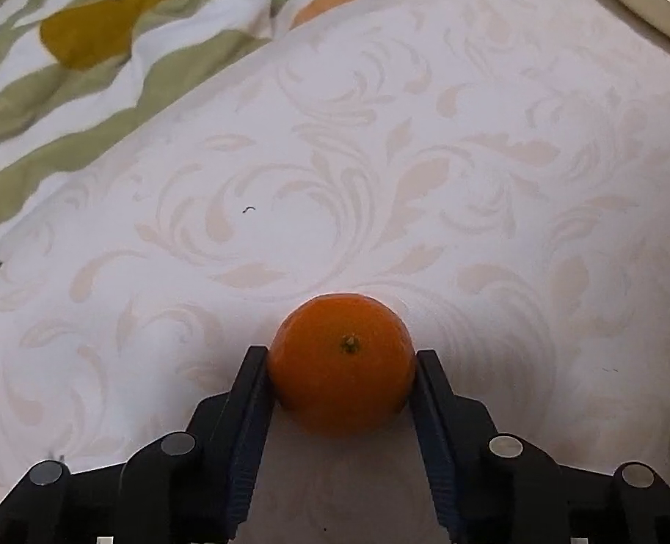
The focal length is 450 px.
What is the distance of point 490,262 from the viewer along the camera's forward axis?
142 millimetres

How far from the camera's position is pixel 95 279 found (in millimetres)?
139

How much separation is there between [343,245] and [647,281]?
114mm

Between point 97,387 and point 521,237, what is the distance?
0.486 feet

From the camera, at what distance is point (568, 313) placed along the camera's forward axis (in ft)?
0.444

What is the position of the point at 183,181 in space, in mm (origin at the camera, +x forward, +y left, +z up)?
(154, 55, 32)

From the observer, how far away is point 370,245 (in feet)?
0.474

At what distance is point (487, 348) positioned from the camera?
0.132 meters

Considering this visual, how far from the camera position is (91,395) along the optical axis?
0.124m

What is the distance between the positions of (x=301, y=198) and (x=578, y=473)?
0.118 metres

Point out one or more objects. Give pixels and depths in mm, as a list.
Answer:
- white patterned tablecloth (494, 179): 155 mm
- small round orange mandarin (341, 362): 99 mm

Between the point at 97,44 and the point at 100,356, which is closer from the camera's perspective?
the point at 100,356

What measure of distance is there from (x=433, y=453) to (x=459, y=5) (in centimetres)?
20.9

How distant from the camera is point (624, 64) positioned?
0.607 ft

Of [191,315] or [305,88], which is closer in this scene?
[191,315]

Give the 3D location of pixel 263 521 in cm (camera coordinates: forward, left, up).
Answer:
(11.2, 2.0, -7.0)

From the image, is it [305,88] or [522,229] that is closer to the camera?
[522,229]

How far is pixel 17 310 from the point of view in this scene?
0.440ft
